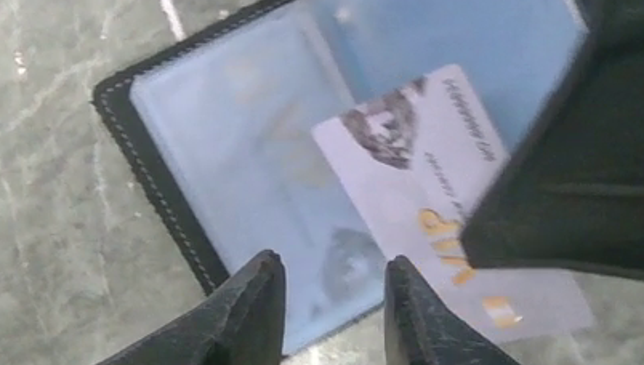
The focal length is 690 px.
As the crow flies, the surface at (x=474, y=261) to the surface at (x=117, y=221) is 11.2 cm.
In camera coordinates, the surface at (x=29, y=231) has a depth of 22.2 cm.
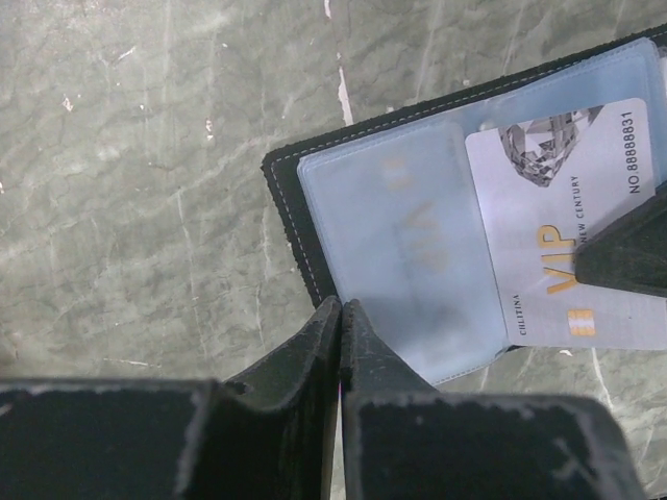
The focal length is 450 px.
As the crow flies, the surface at (x=79, y=239) to the surface at (x=101, y=216) is 1.2 cm.
In camera coordinates, the surface at (x=547, y=167) has a depth of 14.2 cm.
